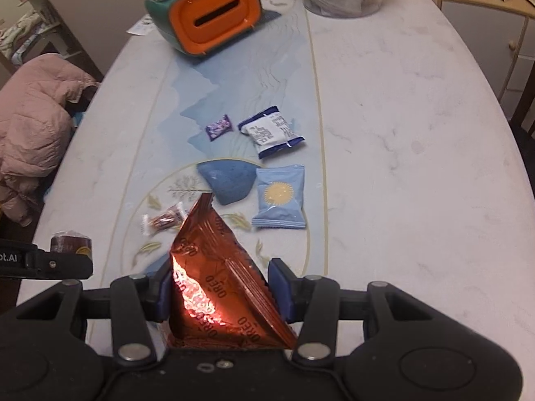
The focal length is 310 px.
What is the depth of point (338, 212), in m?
0.340
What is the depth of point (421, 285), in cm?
26.8
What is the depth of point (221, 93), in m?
0.497
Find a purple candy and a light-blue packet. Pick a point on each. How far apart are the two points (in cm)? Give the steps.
Purple candy: pixel (223, 124), depth ≈ 44.6 cm
Light-blue packet: pixel (280, 187), depth ≈ 36.3 cm
Difference in the image plane ≈ 11.8 cm
Depth difference = 44.6 - 36.3 = 8.3 cm
Straight-line distance = sqrt(difference in the image plane^2 + depth difference^2) = sqrt(11.8^2 + 8.3^2) = 14.4 cm
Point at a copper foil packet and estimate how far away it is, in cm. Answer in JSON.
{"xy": [223, 303], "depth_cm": 11.2}
